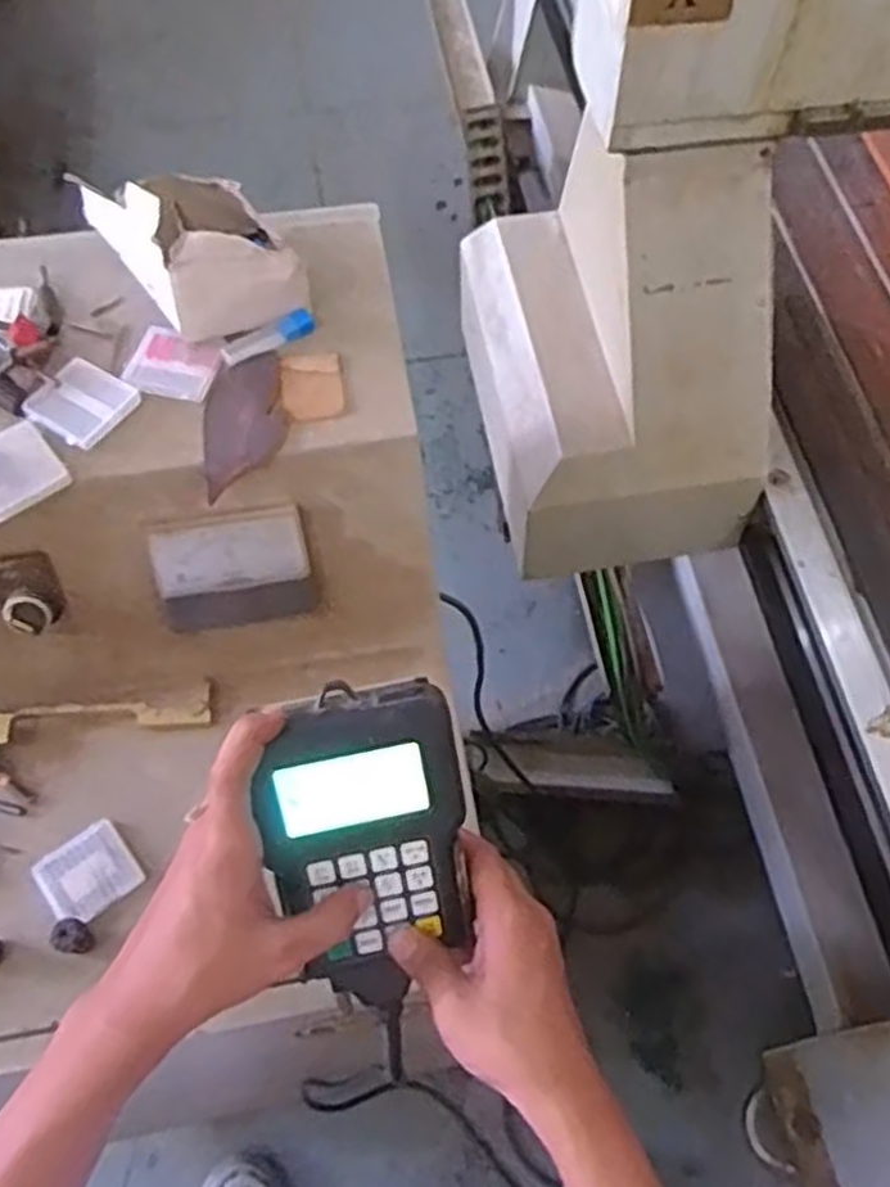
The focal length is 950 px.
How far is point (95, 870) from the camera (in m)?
0.614
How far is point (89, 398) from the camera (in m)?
0.608
